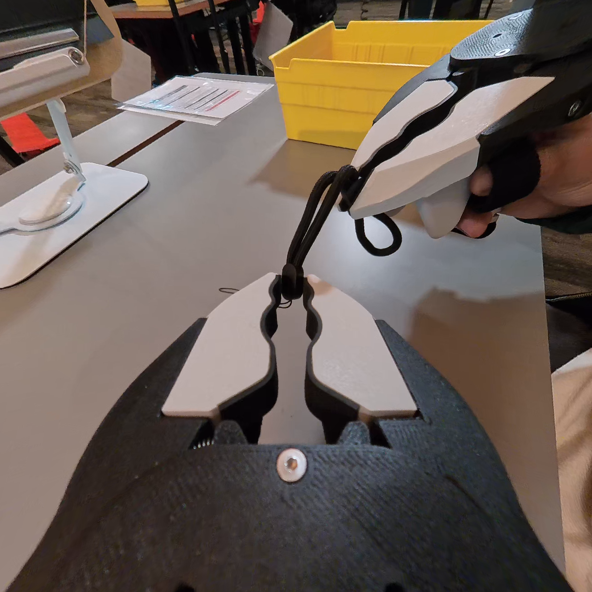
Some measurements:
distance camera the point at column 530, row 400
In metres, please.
0.170 metres
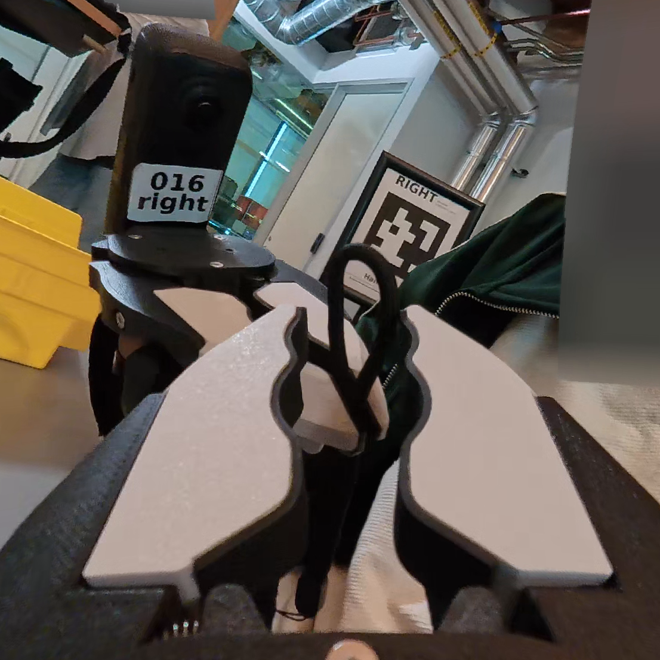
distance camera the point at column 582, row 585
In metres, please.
0.059 metres
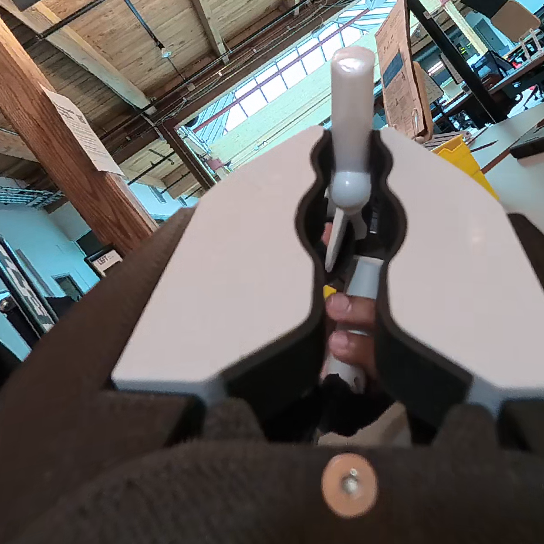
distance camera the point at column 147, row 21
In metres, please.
4.755 metres
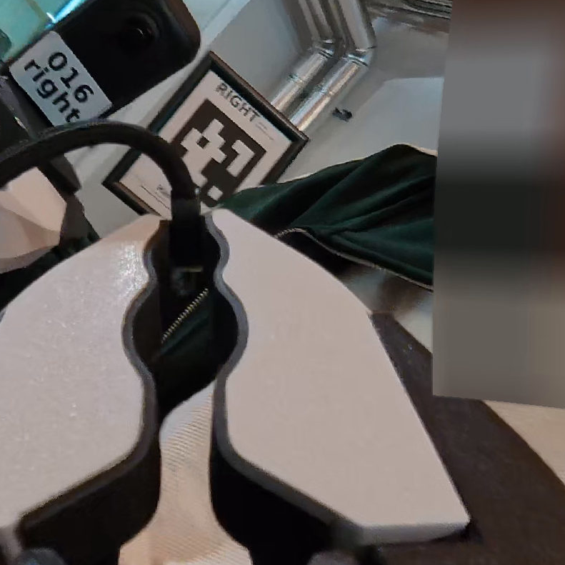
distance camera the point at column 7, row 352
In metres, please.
0.082 metres
